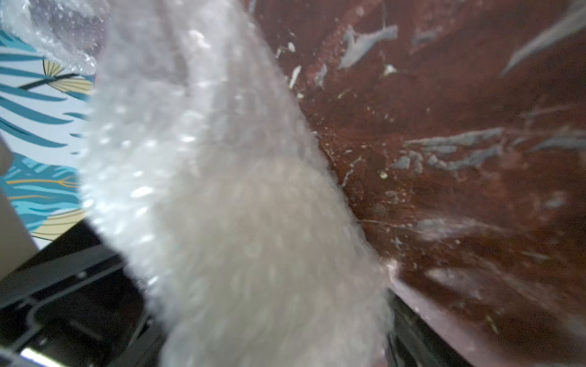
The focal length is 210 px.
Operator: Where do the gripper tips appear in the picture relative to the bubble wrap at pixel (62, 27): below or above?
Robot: below
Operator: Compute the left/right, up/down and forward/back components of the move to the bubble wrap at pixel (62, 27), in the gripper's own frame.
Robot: 0.275m to the left, then 0.131m up, then 0.233m forward
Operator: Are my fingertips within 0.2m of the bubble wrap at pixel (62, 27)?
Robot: no
